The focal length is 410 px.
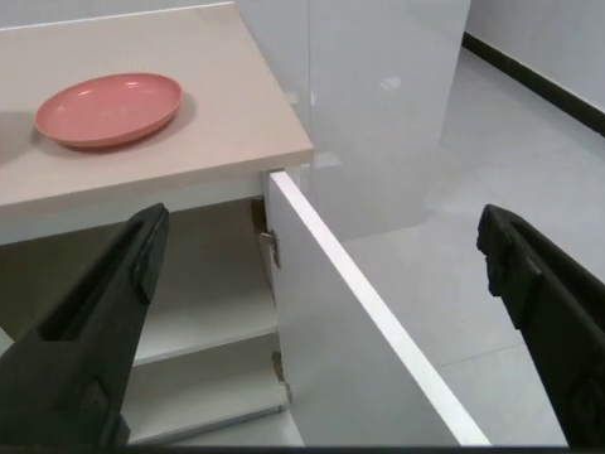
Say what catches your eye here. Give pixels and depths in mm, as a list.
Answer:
- plate (107,109): 505 mm

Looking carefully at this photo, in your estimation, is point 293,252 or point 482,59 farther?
point 482,59

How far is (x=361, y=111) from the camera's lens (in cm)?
109.9

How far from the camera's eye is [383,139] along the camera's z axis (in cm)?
117.9

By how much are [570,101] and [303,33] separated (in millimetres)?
1335

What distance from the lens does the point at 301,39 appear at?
36.71 inches

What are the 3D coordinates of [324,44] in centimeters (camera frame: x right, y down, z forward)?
(5.0, -42.3, 95.1)

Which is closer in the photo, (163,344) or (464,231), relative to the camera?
(163,344)

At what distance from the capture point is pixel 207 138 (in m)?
0.447

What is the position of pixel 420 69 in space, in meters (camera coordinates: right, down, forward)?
(0.300, -0.401, 1.050)

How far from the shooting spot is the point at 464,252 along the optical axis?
125.8cm

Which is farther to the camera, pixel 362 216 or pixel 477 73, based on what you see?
pixel 477 73

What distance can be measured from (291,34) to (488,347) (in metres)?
0.906

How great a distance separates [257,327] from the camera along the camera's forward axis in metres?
0.683

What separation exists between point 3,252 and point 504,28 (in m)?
2.116

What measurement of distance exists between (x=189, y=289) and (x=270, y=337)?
28.2cm

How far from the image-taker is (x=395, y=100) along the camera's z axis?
3.603 feet

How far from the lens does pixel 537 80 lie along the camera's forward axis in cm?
180.2
